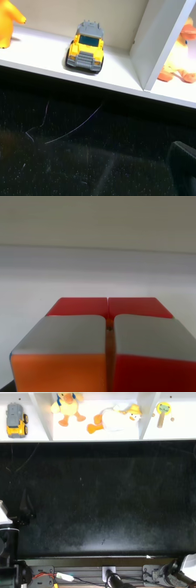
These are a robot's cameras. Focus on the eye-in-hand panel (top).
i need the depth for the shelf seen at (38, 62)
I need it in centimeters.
29.8
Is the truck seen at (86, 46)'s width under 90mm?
yep
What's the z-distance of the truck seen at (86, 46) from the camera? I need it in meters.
0.276
